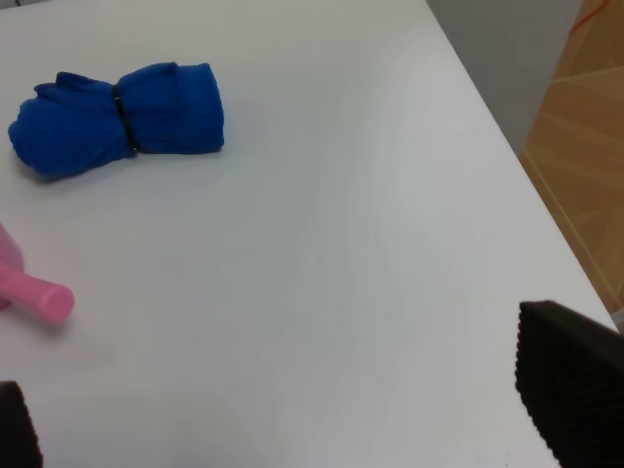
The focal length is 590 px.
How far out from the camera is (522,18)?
0.767m

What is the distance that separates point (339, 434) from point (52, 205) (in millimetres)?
243

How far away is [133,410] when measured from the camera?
31.5 centimetres

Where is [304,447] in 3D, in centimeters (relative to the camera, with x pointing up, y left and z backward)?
(-10.7, 0.3, -30.2)

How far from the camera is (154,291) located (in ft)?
1.173

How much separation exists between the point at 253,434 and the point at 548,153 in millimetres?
1296

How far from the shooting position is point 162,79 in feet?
1.280

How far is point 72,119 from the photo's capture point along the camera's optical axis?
0.386 m

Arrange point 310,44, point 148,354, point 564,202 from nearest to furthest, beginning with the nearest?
point 148,354, point 310,44, point 564,202

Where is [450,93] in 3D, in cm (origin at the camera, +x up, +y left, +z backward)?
(11.1, -10.8, -45.3)

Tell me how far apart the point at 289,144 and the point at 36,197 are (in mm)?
177

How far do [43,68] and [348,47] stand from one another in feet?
0.822

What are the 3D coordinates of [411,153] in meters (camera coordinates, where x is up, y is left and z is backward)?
(0.059, -0.072, -0.418)

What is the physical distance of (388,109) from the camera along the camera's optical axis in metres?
0.444

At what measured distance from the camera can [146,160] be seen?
0.421 m

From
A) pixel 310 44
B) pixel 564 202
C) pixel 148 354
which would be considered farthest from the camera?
pixel 564 202

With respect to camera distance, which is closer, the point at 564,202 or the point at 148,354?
the point at 148,354

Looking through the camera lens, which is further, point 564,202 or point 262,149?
point 564,202

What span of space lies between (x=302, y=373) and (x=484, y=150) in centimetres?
20.8

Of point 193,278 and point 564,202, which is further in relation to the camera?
point 564,202

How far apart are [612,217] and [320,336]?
1.166m

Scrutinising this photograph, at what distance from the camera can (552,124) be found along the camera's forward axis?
4.822 feet

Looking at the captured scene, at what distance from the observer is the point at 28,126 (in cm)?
38.1
